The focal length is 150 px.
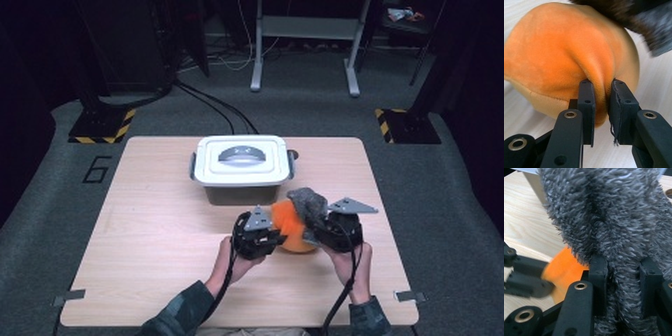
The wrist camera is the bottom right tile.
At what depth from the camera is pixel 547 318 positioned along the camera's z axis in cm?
6.4

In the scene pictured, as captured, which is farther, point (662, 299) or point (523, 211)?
point (523, 211)

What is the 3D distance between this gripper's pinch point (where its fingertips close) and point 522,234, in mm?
296

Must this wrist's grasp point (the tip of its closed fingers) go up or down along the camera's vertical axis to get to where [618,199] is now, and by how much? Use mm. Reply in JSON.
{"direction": "up", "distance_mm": 32}

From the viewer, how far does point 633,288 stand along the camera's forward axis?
0.263 feet

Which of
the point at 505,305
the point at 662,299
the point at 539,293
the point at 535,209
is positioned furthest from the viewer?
the point at 535,209

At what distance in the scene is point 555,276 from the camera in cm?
11.5

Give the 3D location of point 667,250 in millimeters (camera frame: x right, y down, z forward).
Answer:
(51, -1, 93)

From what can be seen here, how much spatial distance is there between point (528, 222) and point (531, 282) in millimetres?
265

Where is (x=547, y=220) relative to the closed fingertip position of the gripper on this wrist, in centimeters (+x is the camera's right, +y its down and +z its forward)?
(-11.4, -7.9, 25.6)

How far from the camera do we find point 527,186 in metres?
0.490

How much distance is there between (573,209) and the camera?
78 millimetres

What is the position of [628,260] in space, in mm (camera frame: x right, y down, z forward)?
(22, 4, 82)

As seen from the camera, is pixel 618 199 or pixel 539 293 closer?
pixel 618 199

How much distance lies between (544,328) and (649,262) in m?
0.059

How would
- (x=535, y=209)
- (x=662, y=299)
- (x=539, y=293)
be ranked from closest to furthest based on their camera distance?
(x=662, y=299), (x=539, y=293), (x=535, y=209)

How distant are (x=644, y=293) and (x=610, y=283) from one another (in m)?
0.021

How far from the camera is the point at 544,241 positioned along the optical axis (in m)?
0.326

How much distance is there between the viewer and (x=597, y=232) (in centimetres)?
8.9

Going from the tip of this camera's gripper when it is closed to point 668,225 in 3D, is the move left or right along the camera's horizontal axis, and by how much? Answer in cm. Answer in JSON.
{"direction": "right", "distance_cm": 2.9}

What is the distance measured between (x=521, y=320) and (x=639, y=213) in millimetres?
68

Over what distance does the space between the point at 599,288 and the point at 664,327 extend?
0.033 m

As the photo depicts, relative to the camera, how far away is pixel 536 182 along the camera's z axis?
0.965 feet

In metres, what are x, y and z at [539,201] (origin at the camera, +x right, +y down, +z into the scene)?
(-0.128, -0.134, 0.424)

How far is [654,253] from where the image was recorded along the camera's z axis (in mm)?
93

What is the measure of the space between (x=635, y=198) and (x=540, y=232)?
0.301m

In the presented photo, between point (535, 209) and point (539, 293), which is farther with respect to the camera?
point (535, 209)
